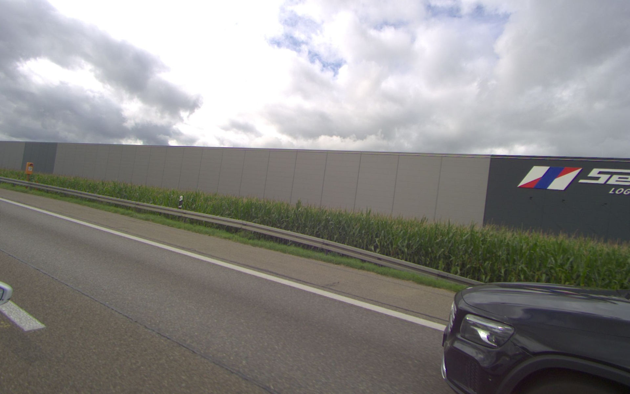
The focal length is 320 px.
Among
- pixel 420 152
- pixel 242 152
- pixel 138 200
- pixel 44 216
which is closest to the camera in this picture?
pixel 44 216

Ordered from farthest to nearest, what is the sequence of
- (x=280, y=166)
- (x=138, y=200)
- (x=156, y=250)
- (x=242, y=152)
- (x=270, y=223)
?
(x=242, y=152), (x=280, y=166), (x=138, y=200), (x=270, y=223), (x=156, y=250)

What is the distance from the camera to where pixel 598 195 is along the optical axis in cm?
4430

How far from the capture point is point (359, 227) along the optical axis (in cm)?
1323

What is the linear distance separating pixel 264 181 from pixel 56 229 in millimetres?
64857

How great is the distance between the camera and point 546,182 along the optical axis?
155ft

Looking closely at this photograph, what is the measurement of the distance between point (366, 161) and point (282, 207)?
45.9 metres

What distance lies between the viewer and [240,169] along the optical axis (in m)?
77.4

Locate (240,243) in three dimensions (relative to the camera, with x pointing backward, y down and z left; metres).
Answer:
(-12.35, 1.39, 2.89)

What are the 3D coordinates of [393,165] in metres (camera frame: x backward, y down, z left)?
(-58.93, -7.09, -13.99)

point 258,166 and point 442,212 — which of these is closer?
point 442,212

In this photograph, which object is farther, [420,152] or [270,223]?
[420,152]

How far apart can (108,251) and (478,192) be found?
5412 centimetres

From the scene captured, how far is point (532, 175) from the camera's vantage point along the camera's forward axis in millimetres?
48238

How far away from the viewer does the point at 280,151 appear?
2820 inches

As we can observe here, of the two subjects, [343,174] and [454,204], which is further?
[343,174]

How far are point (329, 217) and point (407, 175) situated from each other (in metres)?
46.6

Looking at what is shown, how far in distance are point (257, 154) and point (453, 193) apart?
43.3 meters

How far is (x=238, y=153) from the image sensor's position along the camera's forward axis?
7772 centimetres

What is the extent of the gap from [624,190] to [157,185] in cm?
5658

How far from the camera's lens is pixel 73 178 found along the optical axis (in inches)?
1271

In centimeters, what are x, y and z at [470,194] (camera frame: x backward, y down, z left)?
(-5221, -169, -2482)

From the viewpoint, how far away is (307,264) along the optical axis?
915cm
